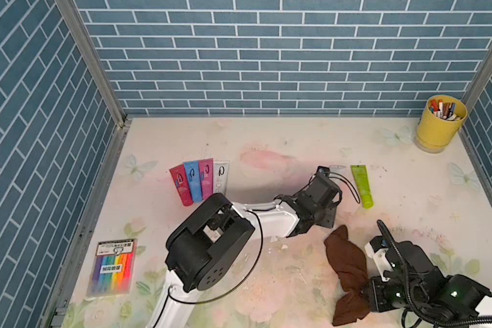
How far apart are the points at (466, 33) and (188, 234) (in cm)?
95.3
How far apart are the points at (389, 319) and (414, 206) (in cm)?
32.7
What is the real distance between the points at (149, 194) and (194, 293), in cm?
53.1
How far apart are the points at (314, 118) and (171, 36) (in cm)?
54.3
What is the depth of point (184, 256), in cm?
54.8
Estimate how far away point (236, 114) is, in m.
1.262
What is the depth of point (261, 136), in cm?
118.1
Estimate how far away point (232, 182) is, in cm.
107.4
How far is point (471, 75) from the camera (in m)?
1.147
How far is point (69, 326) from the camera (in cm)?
81.1
